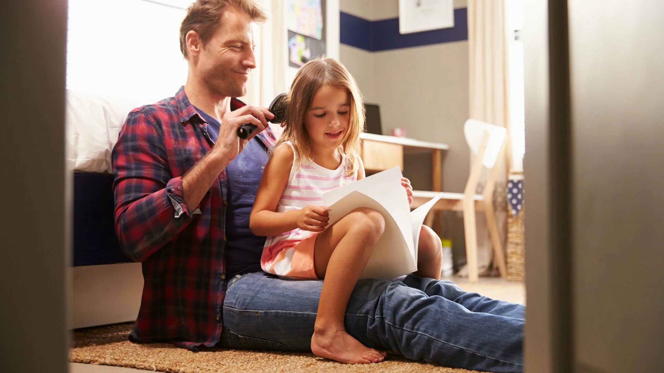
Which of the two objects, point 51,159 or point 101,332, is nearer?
point 51,159

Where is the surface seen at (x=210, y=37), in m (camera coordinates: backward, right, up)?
(-1.48, -0.30, 0.37)

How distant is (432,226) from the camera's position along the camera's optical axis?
3.71 meters

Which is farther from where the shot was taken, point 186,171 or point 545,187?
point 186,171

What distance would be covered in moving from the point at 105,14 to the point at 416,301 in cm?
198

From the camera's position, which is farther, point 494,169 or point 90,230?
point 494,169

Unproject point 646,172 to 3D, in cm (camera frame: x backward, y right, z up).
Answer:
(-45, 24, 1)

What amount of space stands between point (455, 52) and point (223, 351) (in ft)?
9.89

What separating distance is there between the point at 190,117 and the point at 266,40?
1.66 m

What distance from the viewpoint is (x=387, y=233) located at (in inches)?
47.2

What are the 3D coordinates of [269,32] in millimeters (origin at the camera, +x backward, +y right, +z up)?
(-2992, -310, 762)

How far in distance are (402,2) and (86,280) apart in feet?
9.77

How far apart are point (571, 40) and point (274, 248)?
962mm

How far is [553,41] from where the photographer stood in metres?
0.45

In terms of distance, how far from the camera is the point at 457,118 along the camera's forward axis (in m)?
3.82

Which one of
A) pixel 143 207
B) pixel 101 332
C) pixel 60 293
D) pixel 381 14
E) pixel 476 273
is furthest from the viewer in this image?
pixel 381 14

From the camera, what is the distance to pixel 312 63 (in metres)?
1.39

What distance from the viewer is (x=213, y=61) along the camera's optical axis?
147 cm

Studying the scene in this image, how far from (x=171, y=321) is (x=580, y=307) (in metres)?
1.06

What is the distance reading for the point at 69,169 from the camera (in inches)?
16.1

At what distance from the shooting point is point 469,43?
3.68m

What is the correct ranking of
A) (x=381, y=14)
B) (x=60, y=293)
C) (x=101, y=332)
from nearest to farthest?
(x=60, y=293)
(x=101, y=332)
(x=381, y=14)

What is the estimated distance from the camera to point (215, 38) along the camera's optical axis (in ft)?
4.85
